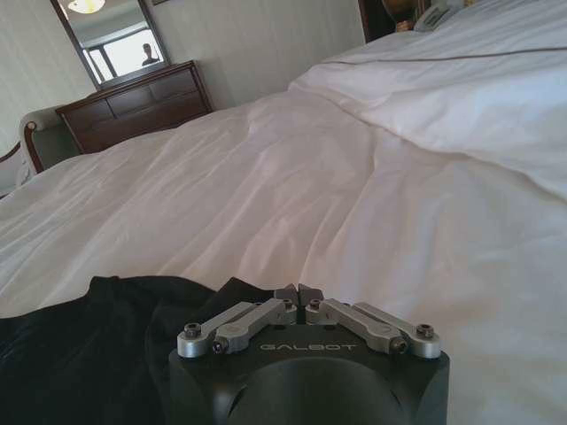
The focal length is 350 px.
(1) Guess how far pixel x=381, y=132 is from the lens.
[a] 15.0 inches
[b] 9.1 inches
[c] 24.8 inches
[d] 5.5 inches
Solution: [c]
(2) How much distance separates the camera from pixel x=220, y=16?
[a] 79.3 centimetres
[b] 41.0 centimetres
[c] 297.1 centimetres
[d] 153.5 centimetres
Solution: [c]
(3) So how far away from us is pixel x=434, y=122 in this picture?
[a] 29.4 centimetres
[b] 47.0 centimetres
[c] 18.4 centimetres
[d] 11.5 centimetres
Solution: [b]
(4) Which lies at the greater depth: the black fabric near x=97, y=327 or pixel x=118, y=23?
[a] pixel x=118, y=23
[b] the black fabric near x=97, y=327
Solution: [a]
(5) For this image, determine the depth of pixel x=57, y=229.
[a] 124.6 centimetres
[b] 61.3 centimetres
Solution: [b]
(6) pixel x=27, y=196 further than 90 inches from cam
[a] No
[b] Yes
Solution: [a]
